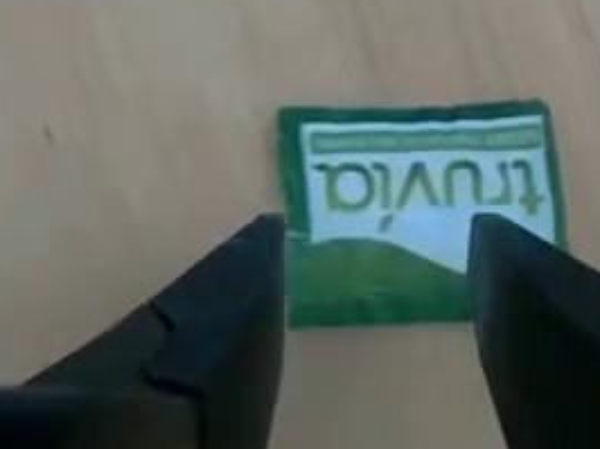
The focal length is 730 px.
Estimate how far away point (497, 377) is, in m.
0.097
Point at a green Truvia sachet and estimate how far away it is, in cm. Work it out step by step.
Pixel: (395, 172)
Opposite edges: (419, 109), (426, 321)
Apparent size = sqrt((426 - 419)^2 + (321 - 109)^2) = 212 px
True size: about 3.9 cm
Depth = focal length * true size / apparent size = 730 * 3.9 / 212 = 13.4 cm
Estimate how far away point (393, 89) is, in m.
0.139
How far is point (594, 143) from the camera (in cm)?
13.9
